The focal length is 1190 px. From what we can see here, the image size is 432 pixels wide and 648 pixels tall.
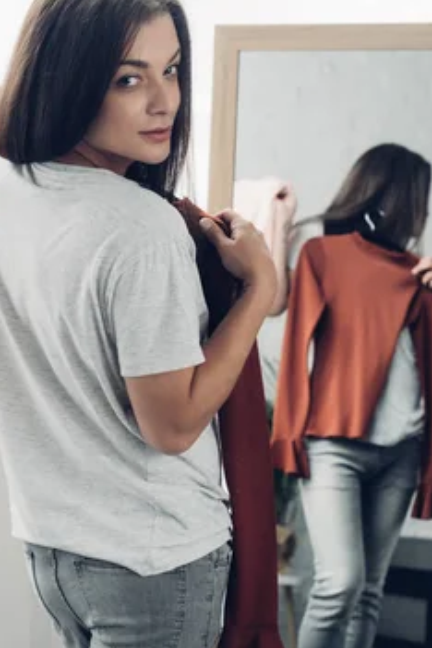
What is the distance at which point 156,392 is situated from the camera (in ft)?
4.02

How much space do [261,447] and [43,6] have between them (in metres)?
0.65

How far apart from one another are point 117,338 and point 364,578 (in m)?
1.33

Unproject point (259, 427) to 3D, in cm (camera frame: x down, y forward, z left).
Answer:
(14, 159, -6)

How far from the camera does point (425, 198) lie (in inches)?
91.9

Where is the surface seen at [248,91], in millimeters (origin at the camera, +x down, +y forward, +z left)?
(-467, 2380, -65)

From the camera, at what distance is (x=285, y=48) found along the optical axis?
236cm

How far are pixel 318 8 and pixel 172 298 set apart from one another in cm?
187

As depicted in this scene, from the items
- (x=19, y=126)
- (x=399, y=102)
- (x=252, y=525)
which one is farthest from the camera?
(x=399, y=102)

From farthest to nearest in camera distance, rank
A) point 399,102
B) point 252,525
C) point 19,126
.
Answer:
point 399,102
point 252,525
point 19,126

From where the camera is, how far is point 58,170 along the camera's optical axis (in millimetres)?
1255

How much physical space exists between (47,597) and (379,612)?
121 cm

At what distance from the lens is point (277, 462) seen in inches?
94.5

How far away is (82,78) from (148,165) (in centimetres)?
20

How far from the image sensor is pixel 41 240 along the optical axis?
48.5 inches

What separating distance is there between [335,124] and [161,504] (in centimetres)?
125

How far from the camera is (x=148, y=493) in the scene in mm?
1282

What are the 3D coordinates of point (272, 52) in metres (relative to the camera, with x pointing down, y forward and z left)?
(-0.54, 2.36, -0.11)

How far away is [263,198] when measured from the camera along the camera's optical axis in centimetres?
238

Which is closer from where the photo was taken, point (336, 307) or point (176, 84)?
point (176, 84)

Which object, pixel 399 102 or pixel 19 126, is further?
pixel 399 102

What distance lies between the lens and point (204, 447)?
53.5 inches
